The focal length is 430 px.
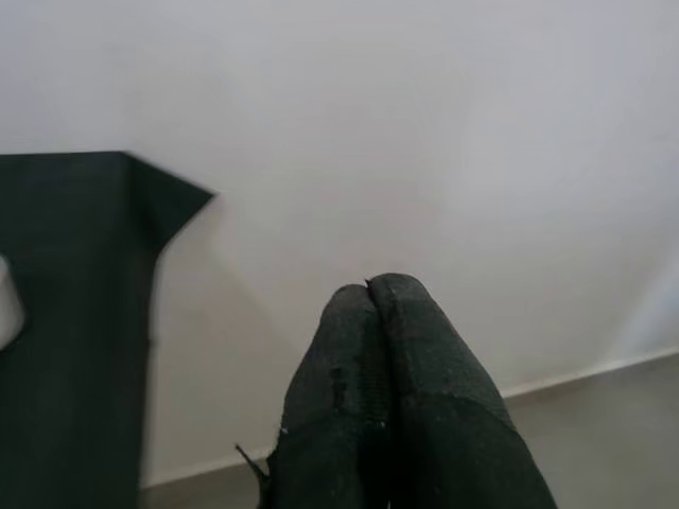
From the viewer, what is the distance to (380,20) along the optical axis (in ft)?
1.344

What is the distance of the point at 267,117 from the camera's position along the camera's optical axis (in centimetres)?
43.3

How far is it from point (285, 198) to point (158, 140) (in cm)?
14.5

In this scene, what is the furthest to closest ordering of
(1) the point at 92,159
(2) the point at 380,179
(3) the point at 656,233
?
(3) the point at 656,233
(2) the point at 380,179
(1) the point at 92,159

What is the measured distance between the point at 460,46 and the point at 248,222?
0.297 meters

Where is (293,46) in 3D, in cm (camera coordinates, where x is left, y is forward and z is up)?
(4.6, 40.1, 19.3)

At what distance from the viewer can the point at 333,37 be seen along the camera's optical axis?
407 mm

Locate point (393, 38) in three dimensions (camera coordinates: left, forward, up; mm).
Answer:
(-49, 424, 212)

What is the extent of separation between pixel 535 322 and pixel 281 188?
61.0cm

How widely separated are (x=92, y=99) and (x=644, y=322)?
1147 millimetres

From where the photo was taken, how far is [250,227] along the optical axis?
1.642 ft

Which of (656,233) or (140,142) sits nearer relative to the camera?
(140,142)

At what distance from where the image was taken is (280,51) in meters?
0.401

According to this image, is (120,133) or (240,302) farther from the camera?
(240,302)

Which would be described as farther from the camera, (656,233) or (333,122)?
(656,233)

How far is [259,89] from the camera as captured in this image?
0.415 meters

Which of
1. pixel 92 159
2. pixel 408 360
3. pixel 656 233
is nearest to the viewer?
pixel 408 360

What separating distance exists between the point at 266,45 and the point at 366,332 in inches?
15.24

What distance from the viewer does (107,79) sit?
371 mm

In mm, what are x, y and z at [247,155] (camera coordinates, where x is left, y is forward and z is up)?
(99, 450, 102)

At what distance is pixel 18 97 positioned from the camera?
1.180ft

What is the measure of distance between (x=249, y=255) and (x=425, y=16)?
321 millimetres

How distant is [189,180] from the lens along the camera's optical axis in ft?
1.458
